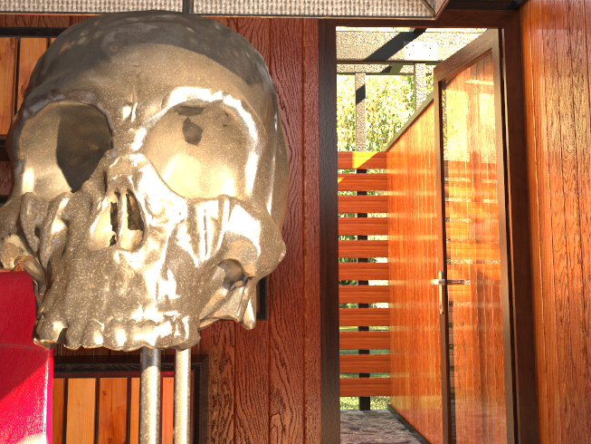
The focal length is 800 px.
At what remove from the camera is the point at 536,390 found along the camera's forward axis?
2813 mm

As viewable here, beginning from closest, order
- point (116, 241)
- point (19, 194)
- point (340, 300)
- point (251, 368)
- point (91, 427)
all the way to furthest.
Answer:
point (116, 241) < point (19, 194) < point (91, 427) < point (251, 368) < point (340, 300)

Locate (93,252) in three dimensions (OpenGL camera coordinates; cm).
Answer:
(-7, -1, -27)

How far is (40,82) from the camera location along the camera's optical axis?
32 cm

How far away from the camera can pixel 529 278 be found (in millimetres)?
2845

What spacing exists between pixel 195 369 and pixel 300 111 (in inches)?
38.5

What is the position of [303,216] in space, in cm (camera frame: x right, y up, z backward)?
(3, 2, -284)

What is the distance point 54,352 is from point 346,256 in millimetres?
3530

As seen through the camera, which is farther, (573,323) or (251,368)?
(251,368)

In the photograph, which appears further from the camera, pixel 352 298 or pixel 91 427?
pixel 352 298

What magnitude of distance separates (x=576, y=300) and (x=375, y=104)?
8220 mm

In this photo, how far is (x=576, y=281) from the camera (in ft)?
7.99

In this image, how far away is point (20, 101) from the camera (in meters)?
2.51

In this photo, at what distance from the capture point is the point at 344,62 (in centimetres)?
520

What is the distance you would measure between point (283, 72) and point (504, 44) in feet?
2.69

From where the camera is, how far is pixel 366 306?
240 inches

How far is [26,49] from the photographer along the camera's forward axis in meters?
2.53

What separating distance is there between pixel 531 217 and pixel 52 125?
106 inches

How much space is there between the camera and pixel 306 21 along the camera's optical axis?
289 centimetres

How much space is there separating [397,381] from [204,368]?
11.1ft

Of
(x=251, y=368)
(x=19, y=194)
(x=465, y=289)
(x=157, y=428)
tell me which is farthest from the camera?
(x=465, y=289)

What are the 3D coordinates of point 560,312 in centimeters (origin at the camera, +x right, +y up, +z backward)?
(84, -29, -257)

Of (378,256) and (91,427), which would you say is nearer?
(91,427)
